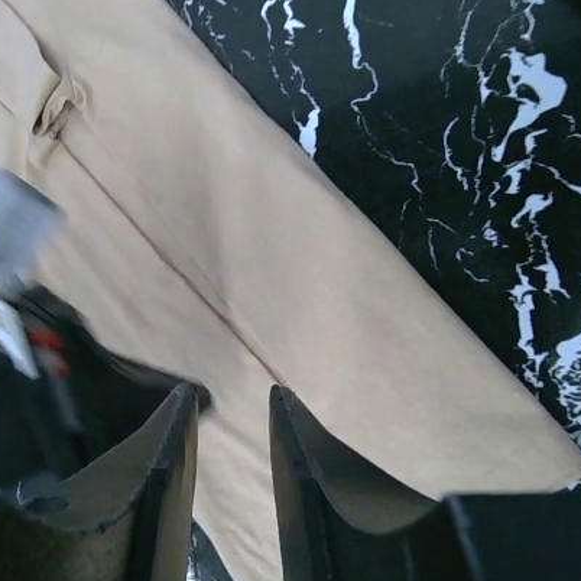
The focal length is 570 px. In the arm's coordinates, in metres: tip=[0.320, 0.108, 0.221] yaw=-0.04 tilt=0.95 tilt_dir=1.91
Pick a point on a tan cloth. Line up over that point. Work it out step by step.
Tan cloth: at (214, 259)
Spot straight below the gripper: (401, 352)
Offset right in the picture ≈ -0.124 m
Offset up in the picture ≈ 0.061 m
Picture right, in the arm's axes = (cos(yaw), sin(yaw)) = (cos(-0.04), sin(-0.04)) = (0.999, -0.040)
Picture up, in the arm's axes = (-sin(yaw), cos(yaw)) = (0.040, 0.999)
Move = offset right · picture right + offset up · picture up = -0.124 · (0.999, -0.040) + 0.061 · (0.040, 0.999) = (-0.121, 0.066) m
Goal = tip + move = (0.320, 0.108) + (-0.121, 0.066) = (0.199, 0.174) m
Length of the move = √((-0.121)² + 0.066²) = 0.138 m
Already lined up (within 0.02 m)? 0.138 ≥ 0.02, so no
